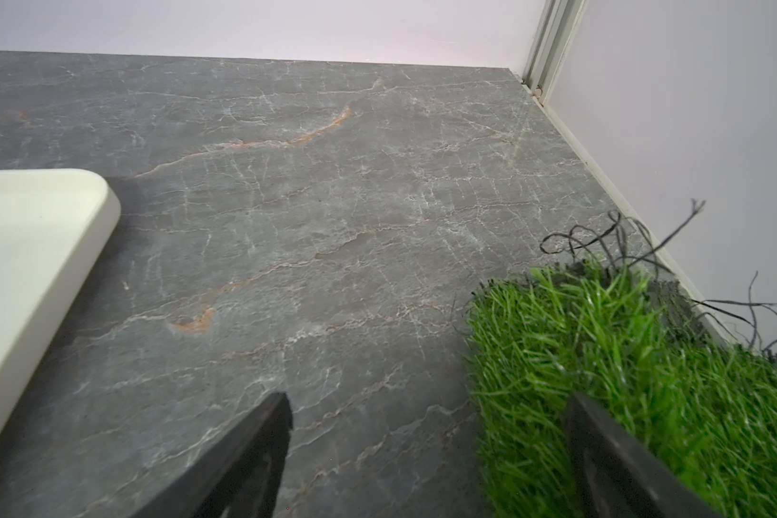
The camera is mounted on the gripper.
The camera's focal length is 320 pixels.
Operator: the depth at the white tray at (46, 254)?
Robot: roughly 17.4 cm
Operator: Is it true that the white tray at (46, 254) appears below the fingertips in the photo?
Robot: no
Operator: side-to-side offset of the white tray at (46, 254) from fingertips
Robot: 20.7 cm left
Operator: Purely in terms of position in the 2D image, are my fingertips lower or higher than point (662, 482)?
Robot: higher
